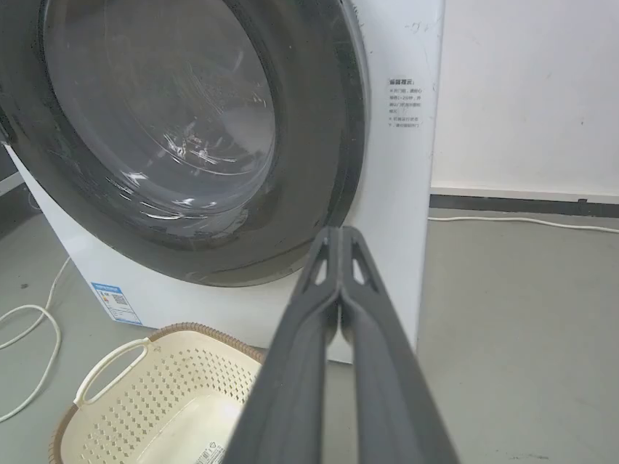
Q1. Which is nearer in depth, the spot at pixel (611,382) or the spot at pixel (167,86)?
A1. the spot at pixel (167,86)

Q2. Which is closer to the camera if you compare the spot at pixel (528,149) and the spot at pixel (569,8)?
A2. the spot at pixel (569,8)

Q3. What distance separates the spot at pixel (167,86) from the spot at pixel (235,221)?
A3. around 19 centimeters

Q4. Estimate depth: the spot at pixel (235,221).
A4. around 44 centimeters

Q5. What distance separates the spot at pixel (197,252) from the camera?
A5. around 48 centimeters

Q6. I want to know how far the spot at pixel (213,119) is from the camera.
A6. around 44 centimeters

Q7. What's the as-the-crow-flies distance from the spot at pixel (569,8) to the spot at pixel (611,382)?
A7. around 69 centimeters

